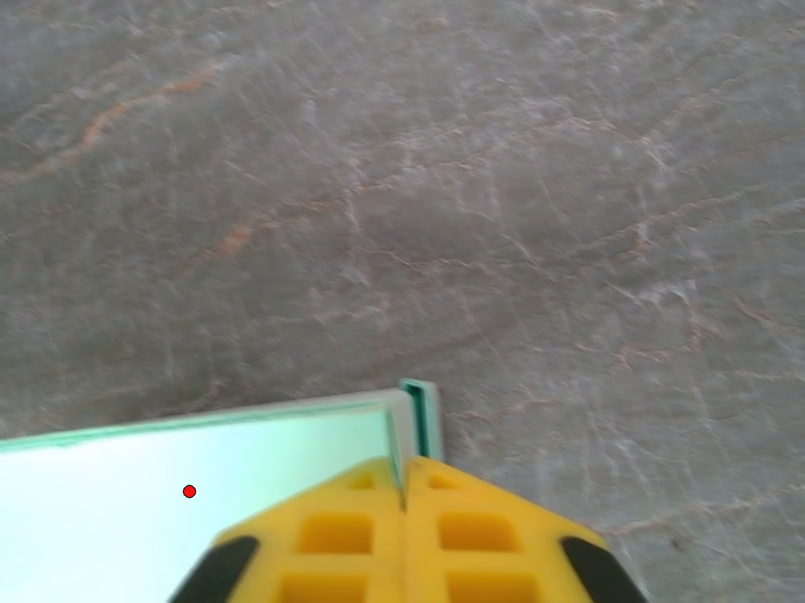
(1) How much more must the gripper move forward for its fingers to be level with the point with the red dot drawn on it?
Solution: 8 millimetres.
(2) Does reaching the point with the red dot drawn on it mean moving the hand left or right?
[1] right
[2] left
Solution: 2
